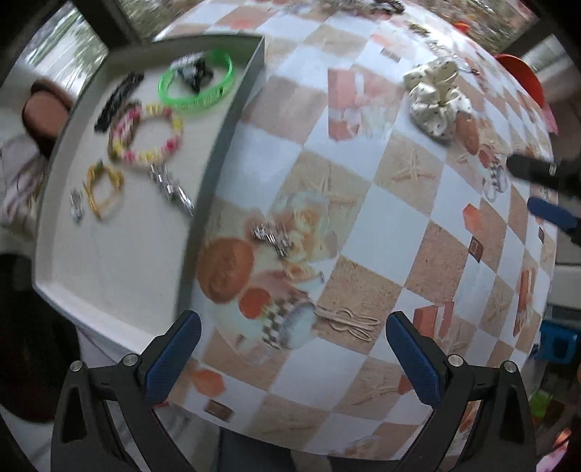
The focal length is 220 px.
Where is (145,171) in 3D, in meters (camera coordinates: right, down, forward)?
(-0.128, -0.066, 0.156)

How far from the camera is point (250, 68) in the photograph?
13.8cm

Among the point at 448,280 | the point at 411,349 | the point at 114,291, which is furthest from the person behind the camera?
the point at 448,280

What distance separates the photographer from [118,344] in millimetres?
128

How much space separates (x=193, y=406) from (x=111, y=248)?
166mm

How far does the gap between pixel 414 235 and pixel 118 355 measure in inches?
12.15

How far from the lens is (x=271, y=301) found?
0.17m

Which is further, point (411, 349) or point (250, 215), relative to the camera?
point (250, 215)

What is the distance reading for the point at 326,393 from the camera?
167mm

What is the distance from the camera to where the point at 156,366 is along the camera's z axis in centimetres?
6.0

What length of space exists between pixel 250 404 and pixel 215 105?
0.27 m

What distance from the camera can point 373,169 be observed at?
6.83 inches

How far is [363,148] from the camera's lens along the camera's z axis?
173 millimetres

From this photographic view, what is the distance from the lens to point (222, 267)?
0.17 m

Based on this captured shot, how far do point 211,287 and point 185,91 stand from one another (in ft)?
0.61

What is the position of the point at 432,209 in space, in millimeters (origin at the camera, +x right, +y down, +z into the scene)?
(128, -36, 176)

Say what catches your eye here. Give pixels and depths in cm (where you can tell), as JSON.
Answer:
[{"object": "yellow cord bracelet", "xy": [104, 190]}, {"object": "table", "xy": [381, 203], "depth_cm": 17.3}, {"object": "black hair clip", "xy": [118, 100]}, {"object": "tray", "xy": [109, 268], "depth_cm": 15.3}, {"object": "green bangle", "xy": [196, 85]}, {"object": "silver clip", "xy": [173, 188], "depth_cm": 15.6}]
